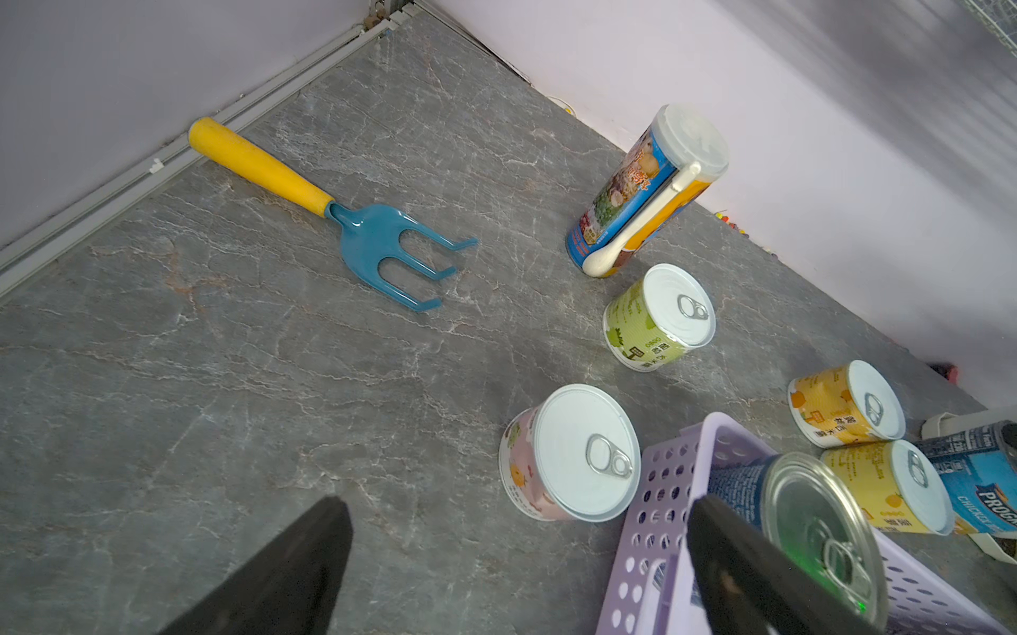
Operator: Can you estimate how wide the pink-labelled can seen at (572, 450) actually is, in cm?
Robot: 9.4 cm
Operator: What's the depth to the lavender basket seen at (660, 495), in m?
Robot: 0.256 m
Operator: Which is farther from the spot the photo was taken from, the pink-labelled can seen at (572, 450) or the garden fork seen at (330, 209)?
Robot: the garden fork
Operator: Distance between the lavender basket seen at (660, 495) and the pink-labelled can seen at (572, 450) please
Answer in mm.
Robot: 90 mm
